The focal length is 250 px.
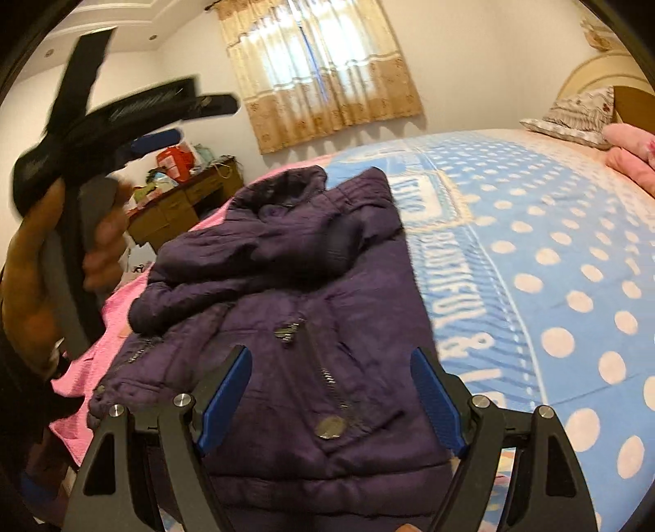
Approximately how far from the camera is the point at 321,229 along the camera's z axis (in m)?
0.27

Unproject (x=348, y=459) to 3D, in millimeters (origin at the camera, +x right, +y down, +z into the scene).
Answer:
(9, 85, 98)

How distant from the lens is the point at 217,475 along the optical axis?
11.2cm

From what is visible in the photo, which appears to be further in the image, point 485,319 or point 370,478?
point 485,319

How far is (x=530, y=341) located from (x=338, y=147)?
7.042 feet

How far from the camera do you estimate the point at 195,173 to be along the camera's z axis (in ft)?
6.20

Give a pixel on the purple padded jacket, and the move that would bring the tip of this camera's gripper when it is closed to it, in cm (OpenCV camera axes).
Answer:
[311,311], offset (-1.6, -1.2, 7.7)

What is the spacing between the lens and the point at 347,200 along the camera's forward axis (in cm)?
34.2

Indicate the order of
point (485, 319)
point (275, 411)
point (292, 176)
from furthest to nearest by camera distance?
point (292, 176)
point (485, 319)
point (275, 411)

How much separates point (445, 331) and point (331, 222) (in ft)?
0.57

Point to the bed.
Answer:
(553, 262)

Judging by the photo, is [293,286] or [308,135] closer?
[293,286]

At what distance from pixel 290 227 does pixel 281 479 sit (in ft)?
0.79

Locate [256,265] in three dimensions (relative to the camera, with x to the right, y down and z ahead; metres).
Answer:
(-0.081, -0.017, 0.268)

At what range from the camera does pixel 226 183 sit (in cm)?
202.6

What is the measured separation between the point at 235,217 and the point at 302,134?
1.77 meters

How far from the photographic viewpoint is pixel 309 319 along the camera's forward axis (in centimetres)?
19.9

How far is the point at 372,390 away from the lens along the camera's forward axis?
12.7cm

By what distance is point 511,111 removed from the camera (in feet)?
4.25
